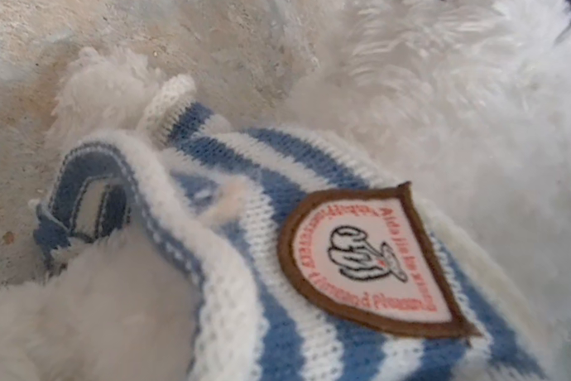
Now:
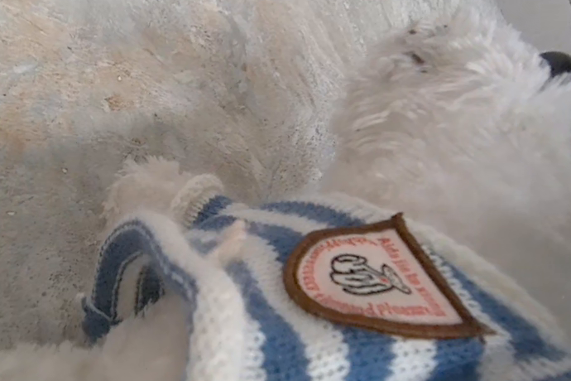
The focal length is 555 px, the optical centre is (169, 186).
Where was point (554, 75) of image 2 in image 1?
moved
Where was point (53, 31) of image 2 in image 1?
[89, 0]
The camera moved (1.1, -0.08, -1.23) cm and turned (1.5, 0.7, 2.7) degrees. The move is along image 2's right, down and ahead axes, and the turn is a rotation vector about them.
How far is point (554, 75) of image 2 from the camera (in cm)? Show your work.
Match in image 1: it moved, so can't triangulate
Depth by eye ≈ 17.5 cm
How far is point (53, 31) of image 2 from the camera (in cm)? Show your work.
Match in image 1: (89, 0)
Lens distortion: small, but non-square pixels can throw off triangulation
Depth by eye ≈ 23.1 cm
